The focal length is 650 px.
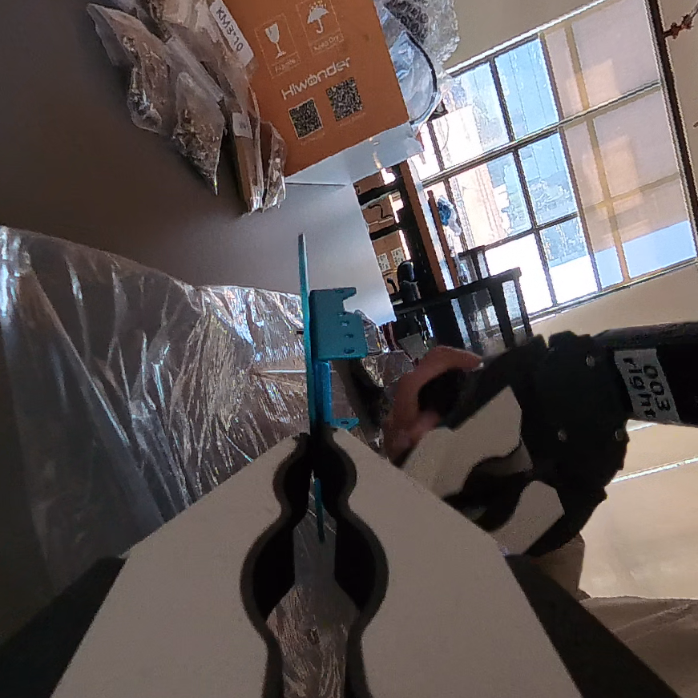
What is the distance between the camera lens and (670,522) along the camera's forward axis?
370.4cm

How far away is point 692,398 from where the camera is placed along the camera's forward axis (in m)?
0.281

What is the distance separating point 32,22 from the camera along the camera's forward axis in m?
0.210

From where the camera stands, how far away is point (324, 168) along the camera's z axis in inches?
18.27

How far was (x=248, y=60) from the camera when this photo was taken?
374 mm

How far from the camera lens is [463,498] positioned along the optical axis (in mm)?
306
